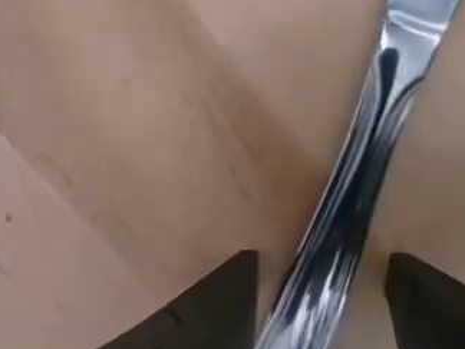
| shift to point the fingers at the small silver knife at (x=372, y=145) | Right by 1cm, then up by 3cm. |
